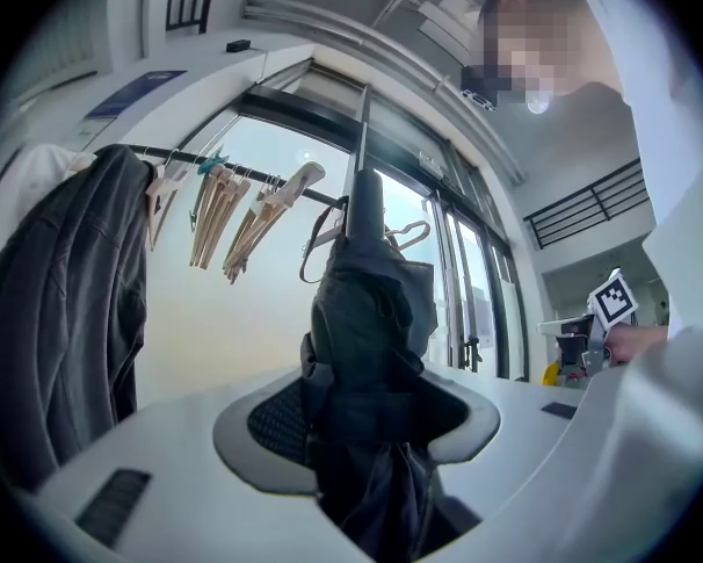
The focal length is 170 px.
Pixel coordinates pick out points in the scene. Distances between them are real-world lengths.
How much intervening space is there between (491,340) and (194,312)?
196.3 cm

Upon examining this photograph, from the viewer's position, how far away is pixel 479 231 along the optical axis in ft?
5.514

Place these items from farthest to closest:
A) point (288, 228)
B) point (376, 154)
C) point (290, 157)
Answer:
point (376, 154), point (290, 157), point (288, 228)

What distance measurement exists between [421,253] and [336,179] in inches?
27.96

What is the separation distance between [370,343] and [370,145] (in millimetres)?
1451

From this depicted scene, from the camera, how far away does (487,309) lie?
1.333 m

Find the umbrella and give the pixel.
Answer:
(370, 365)

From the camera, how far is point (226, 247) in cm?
59.3

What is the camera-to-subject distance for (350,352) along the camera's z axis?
0.293 feet

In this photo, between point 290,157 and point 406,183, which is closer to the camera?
point 290,157

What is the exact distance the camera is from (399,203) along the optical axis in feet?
3.699

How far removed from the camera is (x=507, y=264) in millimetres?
2067

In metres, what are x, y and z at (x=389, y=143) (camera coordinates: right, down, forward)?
(0.300, -1.110, 1.169)

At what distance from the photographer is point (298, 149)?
92.2cm

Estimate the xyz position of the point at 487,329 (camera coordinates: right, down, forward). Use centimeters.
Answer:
(116.9, 41.4, 125.5)

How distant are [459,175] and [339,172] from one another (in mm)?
2167

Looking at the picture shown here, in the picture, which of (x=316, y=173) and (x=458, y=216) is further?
(x=458, y=216)

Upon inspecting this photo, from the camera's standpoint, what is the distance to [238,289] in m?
0.580
